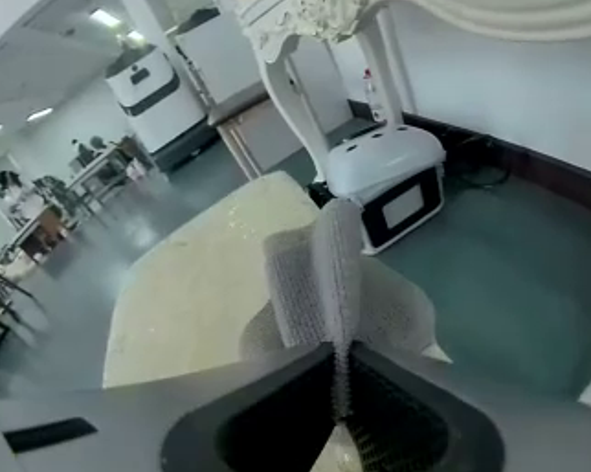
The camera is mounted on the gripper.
Input: I want to know how far the point at [402, 184] is from the camera.
A. 1.25 m
B. 0.64 m
C. 2.45 m
D. 0.32 m
Output: B
Input: Need depth of the point at [360, 265] from the camera.
A. 0.12 m
B. 0.23 m
C. 0.06 m
D. 0.44 m
Output: A
Input: For this image, determine the depth of the point at [252, 171].
A. 3.64 m
B. 1.07 m
C. 1.61 m
D. 2.42 m
Output: B
Input: Which is at a greater distance from the camera, the point at [156, 179] or the point at [142, 76]?
A. the point at [142, 76]
B. the point at [156, 179]
Output: B
Input: how much behind the point at [307, 78] is the point at [219, 158]
A. 0.57 m
B. 1.03 m
C. 0.31 m
Output: B
Input: What's the distance between the point at [360, 265] and the point at [156, 179]?
A. 5.52 m
B. 3.23 m
C. 9.45 m
Output: B
Input: Can you measure the point at [142, 76] to the point at [402, 184]?
A. 2.69 m
B. 4.85 m
C. 8.72 m
Output: A
